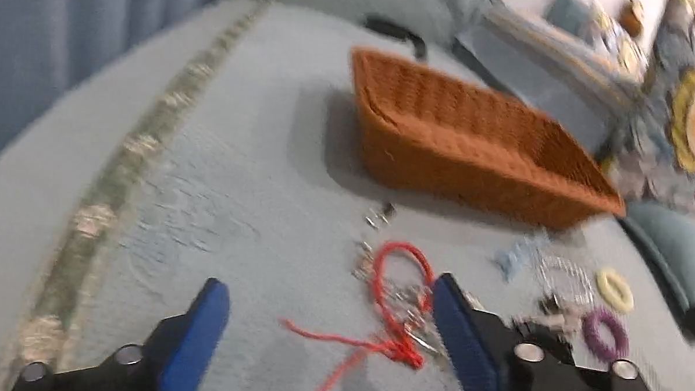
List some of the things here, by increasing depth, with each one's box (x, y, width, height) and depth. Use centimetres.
purple hair tie: [582, 307, 47, 57], 21.7 cm
silver chain jewelry: [537, 252, 57, 55], 25.0 cm
yellow hair tie: [596, 268, 38, 46], 26.5 cm
brown wicker basket: [352, 48, 273, 182], 37.8 cm
floral cushion: [579, 0, 68, 81], 96.2 cm

